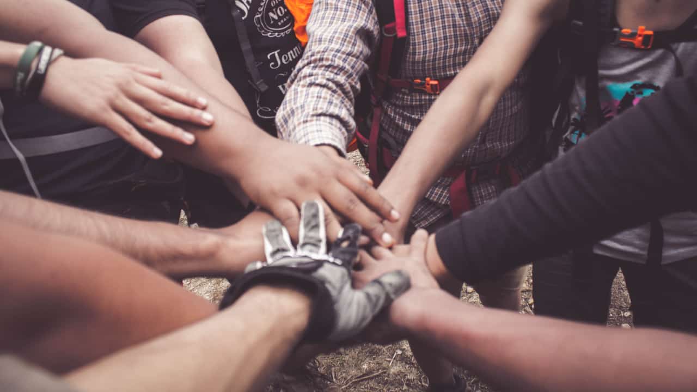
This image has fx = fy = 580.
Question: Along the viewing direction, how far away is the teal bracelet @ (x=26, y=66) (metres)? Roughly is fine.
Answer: It's about 0.59 metres away.

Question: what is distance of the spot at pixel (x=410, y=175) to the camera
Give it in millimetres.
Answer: About 729 millimetres from the camera.

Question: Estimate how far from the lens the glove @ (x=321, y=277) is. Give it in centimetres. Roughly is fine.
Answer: Roughly 54 centimetres.

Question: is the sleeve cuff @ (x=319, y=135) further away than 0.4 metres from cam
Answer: Yes.

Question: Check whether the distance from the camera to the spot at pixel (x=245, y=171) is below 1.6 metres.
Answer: Yes.

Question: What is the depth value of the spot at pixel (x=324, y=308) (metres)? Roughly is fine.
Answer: The camera is 0.51 metres from the spot at pixel (x=324, y=308).

